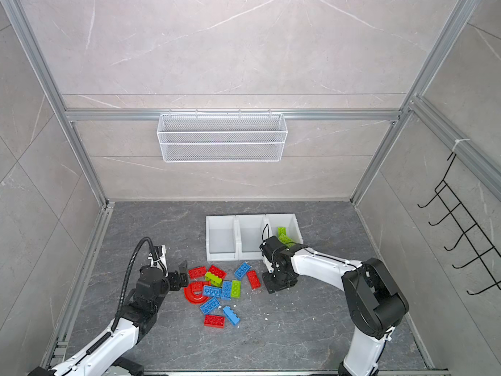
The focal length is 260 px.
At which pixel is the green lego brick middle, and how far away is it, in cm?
(236, 285), 95.9 cm
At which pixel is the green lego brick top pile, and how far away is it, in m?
(215, 280), 0.946 m
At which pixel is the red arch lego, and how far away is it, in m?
(194, 293), 0.929 m
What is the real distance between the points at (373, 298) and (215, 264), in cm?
60.2
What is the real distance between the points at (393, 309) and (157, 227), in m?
0.879
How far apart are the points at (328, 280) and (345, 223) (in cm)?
65.5
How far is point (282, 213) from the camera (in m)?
1.193
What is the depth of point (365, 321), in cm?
50.8
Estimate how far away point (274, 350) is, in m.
0.822
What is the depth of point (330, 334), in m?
0.856
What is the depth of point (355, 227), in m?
1.145
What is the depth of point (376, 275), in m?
0.519
